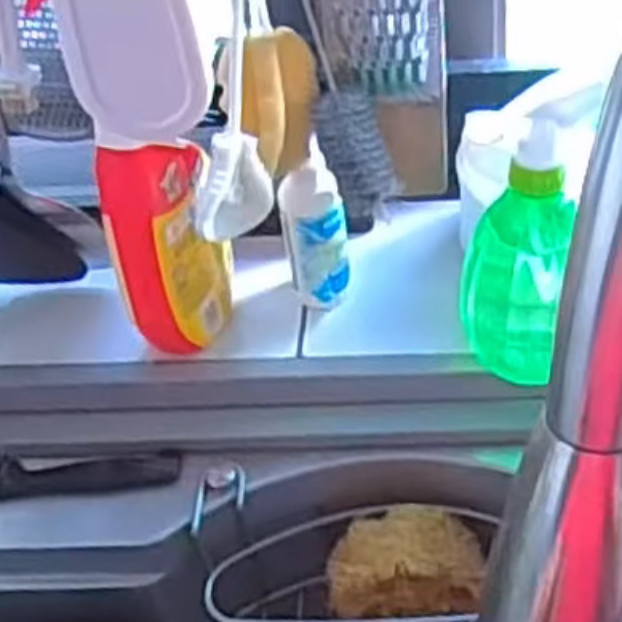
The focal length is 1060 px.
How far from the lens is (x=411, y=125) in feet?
2.016

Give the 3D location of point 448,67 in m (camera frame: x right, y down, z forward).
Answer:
(0.081, -0.144, 0.612)

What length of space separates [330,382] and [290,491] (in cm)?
7.6

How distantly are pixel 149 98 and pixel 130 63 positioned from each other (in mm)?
13

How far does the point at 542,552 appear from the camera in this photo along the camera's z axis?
0.315m

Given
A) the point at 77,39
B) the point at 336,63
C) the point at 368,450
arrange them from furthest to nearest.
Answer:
the point at 368,450, the point at 336,63, the point at 77,39

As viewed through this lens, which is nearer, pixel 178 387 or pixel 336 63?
pixel 336 63

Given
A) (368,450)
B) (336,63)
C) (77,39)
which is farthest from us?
(368,450)

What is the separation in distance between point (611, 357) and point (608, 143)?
0.189 ft

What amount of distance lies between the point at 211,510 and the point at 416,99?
0.279 metres

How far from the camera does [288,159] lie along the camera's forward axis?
60.9 cm

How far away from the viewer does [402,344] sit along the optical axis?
0.744 m

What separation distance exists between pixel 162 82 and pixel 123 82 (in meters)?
0.013

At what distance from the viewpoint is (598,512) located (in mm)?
304

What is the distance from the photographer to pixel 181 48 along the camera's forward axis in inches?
12.86

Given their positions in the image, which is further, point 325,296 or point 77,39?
point 325,296

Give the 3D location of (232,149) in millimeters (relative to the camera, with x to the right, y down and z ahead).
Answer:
(-42, -87, 572)

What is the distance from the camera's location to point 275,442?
697 mm

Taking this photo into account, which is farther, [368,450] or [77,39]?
[368,450]

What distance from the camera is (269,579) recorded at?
2.382ft

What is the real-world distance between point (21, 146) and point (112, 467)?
0.680 ft

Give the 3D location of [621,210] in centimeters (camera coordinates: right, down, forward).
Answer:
(7.9, -2.5, 26.0)

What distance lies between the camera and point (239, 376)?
68.2 cm
